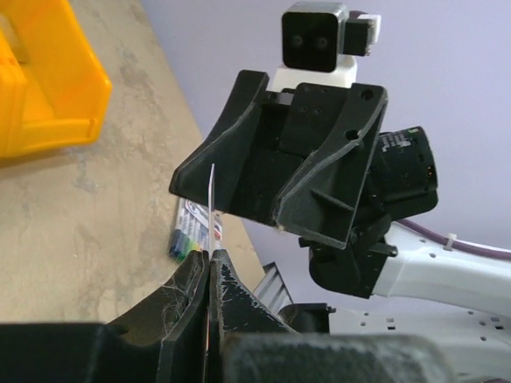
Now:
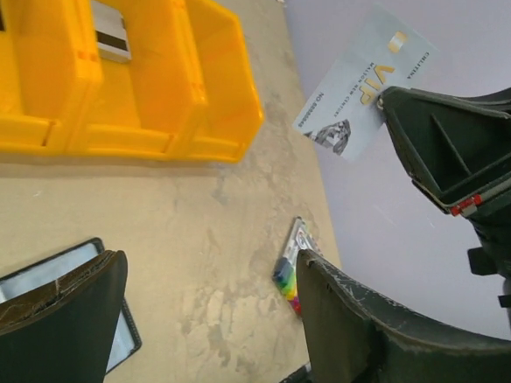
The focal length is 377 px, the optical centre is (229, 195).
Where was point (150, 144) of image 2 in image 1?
out of view
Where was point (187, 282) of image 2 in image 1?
[65, 293]
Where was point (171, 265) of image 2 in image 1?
[38, 281]
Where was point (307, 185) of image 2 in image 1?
[187, 147]
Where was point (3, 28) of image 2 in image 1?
out of view
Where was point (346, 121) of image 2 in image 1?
moved
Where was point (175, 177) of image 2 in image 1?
[17, 176]
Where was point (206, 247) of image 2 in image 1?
[81, 246]
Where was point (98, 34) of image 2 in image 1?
out of view
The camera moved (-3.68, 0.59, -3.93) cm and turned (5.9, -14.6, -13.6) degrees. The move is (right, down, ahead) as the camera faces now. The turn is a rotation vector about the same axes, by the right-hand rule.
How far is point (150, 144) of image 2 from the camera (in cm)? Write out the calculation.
Match in image 1: out of view, so can't triangulate
Depth ≈ 34.9 cm
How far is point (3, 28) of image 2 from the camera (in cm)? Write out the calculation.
Match in image 1: out of view, so can't triangulate
Depth ≈ 29.9 cm
